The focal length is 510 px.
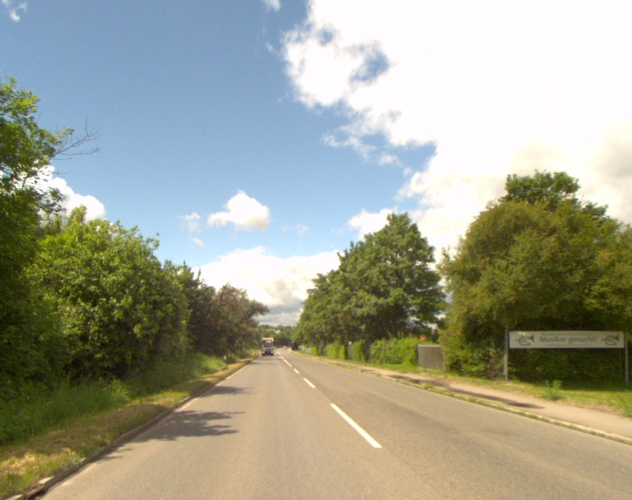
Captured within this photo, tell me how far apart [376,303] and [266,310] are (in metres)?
29.2

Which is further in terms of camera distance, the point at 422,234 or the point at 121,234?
the point at 422,234

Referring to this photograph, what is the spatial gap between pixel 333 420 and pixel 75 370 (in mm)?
9939

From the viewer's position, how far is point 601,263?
20628 mm

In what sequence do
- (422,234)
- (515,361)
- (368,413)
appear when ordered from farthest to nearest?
(422,234) → (515,361) → (368,413)

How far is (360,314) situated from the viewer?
1844 inches

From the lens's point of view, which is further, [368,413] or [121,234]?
[121,234]

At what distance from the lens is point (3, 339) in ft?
36.7

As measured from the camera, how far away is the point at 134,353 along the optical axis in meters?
17.1

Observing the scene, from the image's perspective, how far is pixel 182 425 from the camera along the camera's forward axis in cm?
1050

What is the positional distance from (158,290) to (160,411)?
7581 mm

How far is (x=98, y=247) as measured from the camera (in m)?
18.4

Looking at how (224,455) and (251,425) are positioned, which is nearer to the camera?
(224,455)

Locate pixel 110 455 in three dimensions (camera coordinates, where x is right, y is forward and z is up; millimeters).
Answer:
(-3359, 7542, -3289)

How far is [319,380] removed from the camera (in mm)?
25014

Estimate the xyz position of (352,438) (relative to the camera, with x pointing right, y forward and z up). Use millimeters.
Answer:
(656, 8868, -3408)

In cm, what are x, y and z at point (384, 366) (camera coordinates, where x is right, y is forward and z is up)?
(516, 3882, -902)

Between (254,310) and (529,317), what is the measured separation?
179 feet

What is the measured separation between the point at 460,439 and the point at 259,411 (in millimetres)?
5483

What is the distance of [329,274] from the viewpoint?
6691 cm

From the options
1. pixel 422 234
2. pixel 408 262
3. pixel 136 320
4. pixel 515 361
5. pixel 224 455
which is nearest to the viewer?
pixel 224 455

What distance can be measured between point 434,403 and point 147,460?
10710mm

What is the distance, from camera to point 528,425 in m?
11.3
